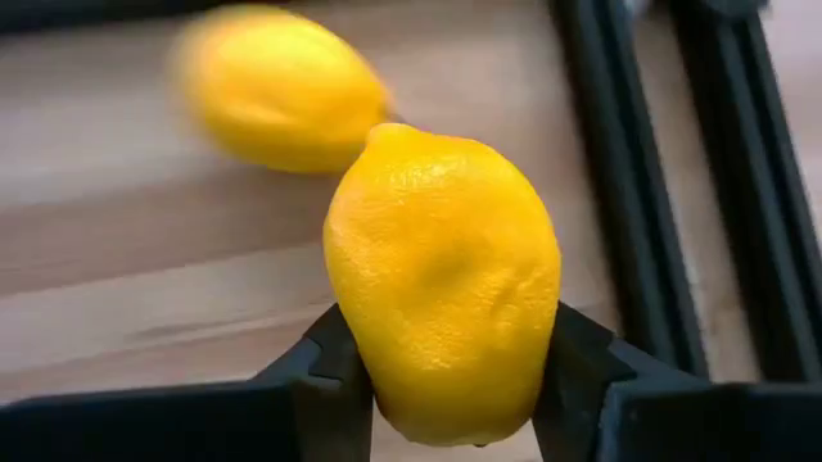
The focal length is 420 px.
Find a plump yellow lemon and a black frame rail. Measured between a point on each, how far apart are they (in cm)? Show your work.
Plump yellow lemon: pixel (441, 239), depth: about 7.6 cm
Black frame rail: pixel (658, 312), depth: about 16.6 cm
Offset across the image: about 9.6 cm
Depth offset = 16.6 - 7.6 = 9.0 cm
Total distance = sqrt(offset across the image^2 + depth offset^2) = sqrt(9.6^2 + 9.0^2) = 13.2 cm
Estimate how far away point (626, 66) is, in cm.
17.3
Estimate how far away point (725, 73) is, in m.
0.179
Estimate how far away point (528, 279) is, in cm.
7.7
